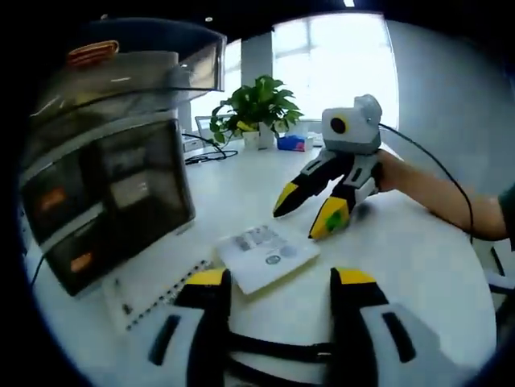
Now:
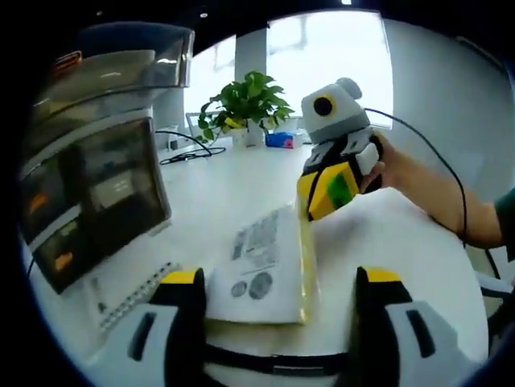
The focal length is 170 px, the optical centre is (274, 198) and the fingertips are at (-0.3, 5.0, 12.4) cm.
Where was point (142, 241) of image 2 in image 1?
[168, 240]
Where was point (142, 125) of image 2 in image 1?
[168, 126]
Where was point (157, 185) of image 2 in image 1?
[182, 186]
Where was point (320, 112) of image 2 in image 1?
[336, 130]
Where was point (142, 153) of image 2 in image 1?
[167, 154]
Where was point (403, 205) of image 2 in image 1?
[408, 204]
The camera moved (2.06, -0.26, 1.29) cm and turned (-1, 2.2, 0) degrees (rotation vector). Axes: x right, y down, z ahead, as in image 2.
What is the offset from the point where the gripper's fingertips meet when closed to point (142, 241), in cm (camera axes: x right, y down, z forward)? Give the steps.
Match in image 1: (168, 240)
Lens distortion: too large to triangulate
Estimated depth ≈ 14.6 cm
Right of the camera ≈ -15.0 cm
Down from the camera ≈ 4.9 cm
Offset = (right, down, depth) - fingertips = (-15.0, 4.9, 14.6) - (-0.3, 5.0, 12.4) = (-14.7, -0.1, 2.2) cm
Is that point where the fingertips would close? no
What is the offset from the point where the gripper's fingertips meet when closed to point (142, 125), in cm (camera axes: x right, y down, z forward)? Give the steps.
Match in image 1: (168, 126)
Lens distortion: too large to triangulate
Estimated depth ≈ 13.3 cm
Right of the camera ≈ -14.6 cm
Down from the camera ≈ -8.1 cm
Offset = (right, down, depth) - fingertips = (-14.6, -8.1, 13.3) - (-0.3, 5.0, 12.4) = (-14.3, -13.1, 0.9) cm
Is that point where the fingertips would close? no
